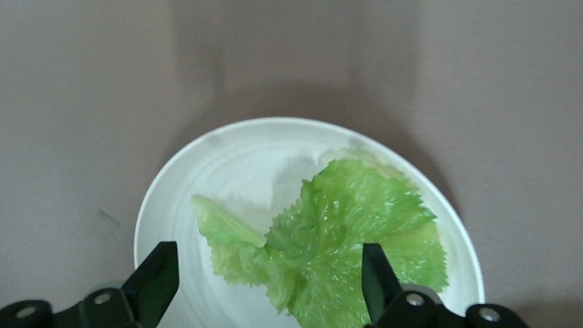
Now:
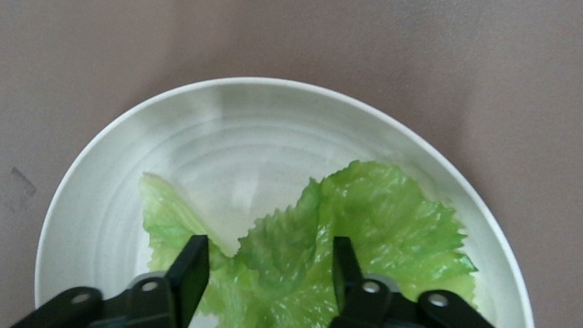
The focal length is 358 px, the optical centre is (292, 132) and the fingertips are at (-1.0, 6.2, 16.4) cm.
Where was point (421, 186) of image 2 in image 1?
[380, 169]
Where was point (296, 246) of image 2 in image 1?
[304, 229]
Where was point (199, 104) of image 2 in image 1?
[217, 143]
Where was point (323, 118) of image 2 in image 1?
[304, 133]
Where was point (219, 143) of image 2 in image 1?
[237, 164]
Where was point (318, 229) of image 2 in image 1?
[319, 212]
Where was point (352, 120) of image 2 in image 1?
[324, 132]
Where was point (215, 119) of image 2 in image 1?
[231, 149]
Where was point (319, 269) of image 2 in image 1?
[327, 239]
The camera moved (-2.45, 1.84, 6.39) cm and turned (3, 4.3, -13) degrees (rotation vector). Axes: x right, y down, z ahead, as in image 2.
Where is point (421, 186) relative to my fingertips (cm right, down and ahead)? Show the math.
Same point in image 1: (380, 169)
Lens distortion: small
Without the rotation = (380, 169) rotated by (-3, -4.3, 13) degrees = (340, 203)
Shift in x = 340 − 421 = -81 px
Pixels from centre = 340 − 292 = 48 px
Depth = (focal length × move right − pixels from centre × move ahead) / shift = (358 × (-2.45) − 48 × 6.39) / (-81) = (-877.1 − 306.72) / (-81) = -1183.82 / (-81) = 14.6 cm
Right of the camera = (x − centre x) × depth / focal length = (421 − 292) × 14.6 / 358 = 5.3 cm
Down from the camera = (y − centre y) × depth / focal length = (186 − 132) × 14.6 / 358 = 2.2 cm
From the fingertips = (right, down, depth) − fingertips = (5.3, 2.2, 14.6) − (-1.0, 6.2, 16.4) = (6.3, -4.0, -1.8) cm
Between the fingers? no
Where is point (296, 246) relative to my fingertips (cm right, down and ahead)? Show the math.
Same point in image 1: (304, 229)
Lens distortion: small
Without the rotation = (304, 229) rotated by (-3, -4.3, 13) degrees = (253, 247)
Shift in x = 253 − 296 = -43 px
Pixels from centre = 253 − 292 = -39 px
Depth = (focal length × move right − pixels from centre × move ahead) / shift = (358 × (-2.45) − (-39) × 6.39) / (-43) = (-877.1 − (-249.21)) / (-43) = -627.89 / (-43) = 14.6 cm
Right of the camera = (x − centre x) × depth / focal length = (296 − 292) × 14.6 / 358 = 0.2 cm
Down from the camera = (y − centre y) × depth / focal length = (246 − 132) × 14.6 / 358 = 4.6 cm
From the fingertips = (right, down, depth) − fingertips = (0.2, 4.6, 14.6) − (-1.0, 6.2, 16.4) = (1.2, -1.6, -1.8) cm
Between the fingers? maybe
